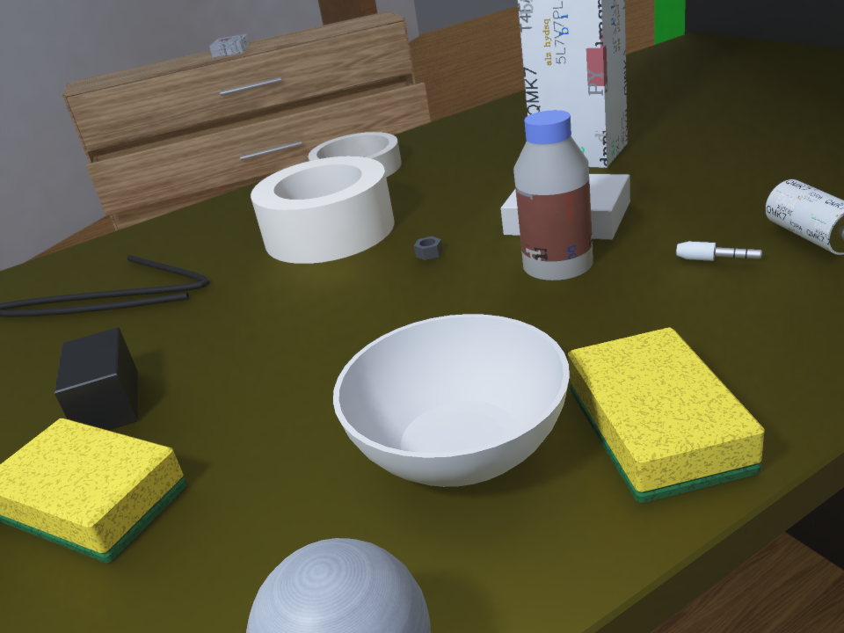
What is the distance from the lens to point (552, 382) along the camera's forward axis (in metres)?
0.397

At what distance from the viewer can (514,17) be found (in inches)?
211.25

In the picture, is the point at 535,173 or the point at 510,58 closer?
the point at 535,173

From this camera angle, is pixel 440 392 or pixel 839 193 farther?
pixel 839 193

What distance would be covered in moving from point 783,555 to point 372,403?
111.3 centimetres

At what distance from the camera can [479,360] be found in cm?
43.7

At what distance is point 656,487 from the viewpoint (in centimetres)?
35.2

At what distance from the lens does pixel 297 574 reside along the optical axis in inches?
10.49

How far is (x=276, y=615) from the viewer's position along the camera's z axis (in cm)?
25.9

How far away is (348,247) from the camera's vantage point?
62.7cm

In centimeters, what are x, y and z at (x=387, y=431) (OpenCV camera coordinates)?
(-1.9, 6.2, 41.4)

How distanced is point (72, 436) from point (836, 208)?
1.604 feet

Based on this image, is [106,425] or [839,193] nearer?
[106,425]

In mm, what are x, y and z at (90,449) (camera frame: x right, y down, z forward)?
(-177, 71, 412)

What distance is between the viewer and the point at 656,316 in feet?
1.593

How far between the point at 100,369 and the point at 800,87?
737 mm

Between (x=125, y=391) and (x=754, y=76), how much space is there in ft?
2.467

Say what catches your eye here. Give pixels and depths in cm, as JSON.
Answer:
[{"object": "bottle", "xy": [553, 200], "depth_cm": 51.3}, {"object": "bowl", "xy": [453, 397], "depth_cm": 43.6}]
